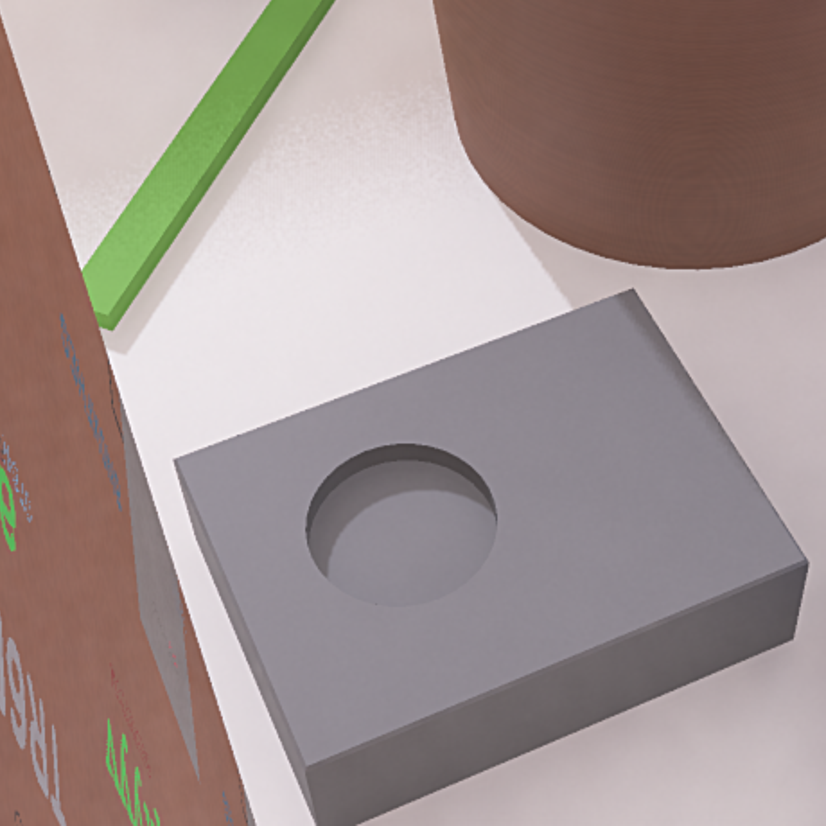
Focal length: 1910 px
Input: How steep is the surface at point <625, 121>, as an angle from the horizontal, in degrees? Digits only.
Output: 86
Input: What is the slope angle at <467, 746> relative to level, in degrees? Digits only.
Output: 90
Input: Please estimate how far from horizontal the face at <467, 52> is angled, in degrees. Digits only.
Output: 85
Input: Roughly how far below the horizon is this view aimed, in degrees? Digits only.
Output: 54
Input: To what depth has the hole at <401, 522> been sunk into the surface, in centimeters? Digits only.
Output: 0.4
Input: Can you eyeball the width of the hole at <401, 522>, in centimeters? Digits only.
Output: 2.6
